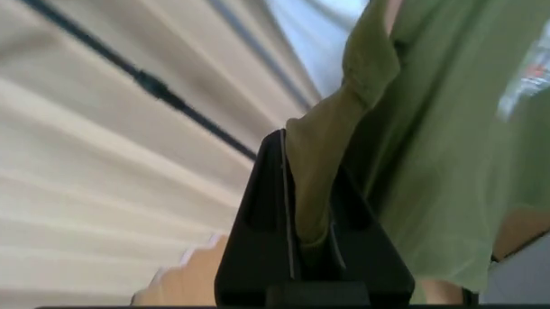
Question: Find the depth of point [63, 39]. Report lengths in inches. A rough figure will do.
Answer: Approx. 23 in.

Question: Estimate depth: point [187, 277]. Report lengths in inches. A rough figure will do.
Answer: Approx. 54 in.

Question: Let me check the distance from point [226, 171] to point [63, 39]. Report lengths in inches. A rough figure will do.
Answer: Approx. 23 in.

